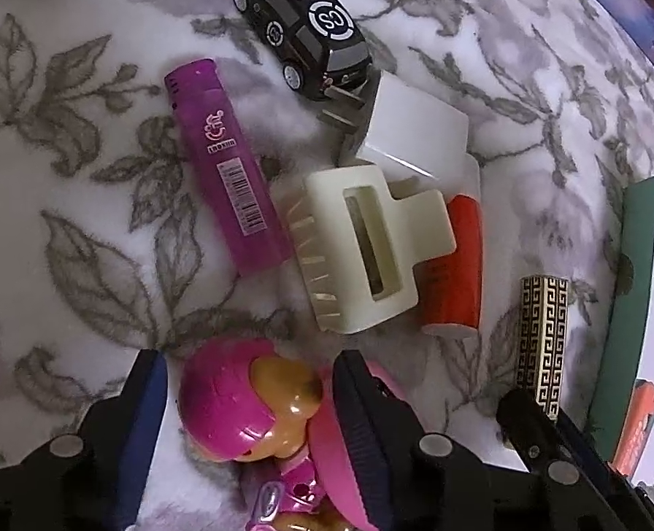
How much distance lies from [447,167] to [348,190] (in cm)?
4.4

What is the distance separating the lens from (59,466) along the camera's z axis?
2.47 inches

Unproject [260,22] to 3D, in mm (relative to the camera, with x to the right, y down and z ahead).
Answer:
(-24, -99, 162)

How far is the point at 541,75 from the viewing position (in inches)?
8.90

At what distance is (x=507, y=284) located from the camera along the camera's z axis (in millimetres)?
197

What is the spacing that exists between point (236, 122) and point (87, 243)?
67 millimetres

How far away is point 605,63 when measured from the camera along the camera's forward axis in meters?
0.273

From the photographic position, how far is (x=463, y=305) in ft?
0.515

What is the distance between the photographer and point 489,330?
0.190 m

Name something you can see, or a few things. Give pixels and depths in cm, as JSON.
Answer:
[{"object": "purple lighter", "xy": [227, 166], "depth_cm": 14.6}, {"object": "white plug adapter", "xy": [417, 130], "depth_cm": 15.9}, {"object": "black toy car", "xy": [304, 24], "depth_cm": 15.0}]

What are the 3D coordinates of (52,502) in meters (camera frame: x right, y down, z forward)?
(-0.042, 0.039, 0.055)

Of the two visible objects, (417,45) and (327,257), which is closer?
(327,257)

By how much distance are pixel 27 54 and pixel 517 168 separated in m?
0.229

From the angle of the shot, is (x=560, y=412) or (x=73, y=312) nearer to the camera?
(x=73, y=312)

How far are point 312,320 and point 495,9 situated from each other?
0.721ft

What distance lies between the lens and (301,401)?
12.0cm

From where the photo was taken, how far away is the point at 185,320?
144 mm

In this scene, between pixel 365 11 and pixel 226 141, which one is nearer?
pixel 226 141
